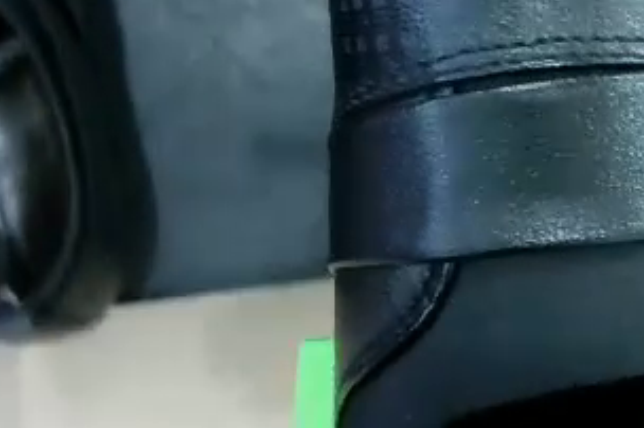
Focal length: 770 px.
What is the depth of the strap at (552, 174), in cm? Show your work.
True size ≈ 1.9 cm
Edge pixels: (544, 81), (559, 244)
Size in the image = √((559 − 544)² + (244 − 81)²) = 164 px
Distance from the camera = focal length × true size / size in the image = 770 × 1.9 / 164 = 8.9 cm
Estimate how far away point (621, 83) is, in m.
0.09
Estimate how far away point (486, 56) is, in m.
0.09
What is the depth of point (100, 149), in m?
0.23
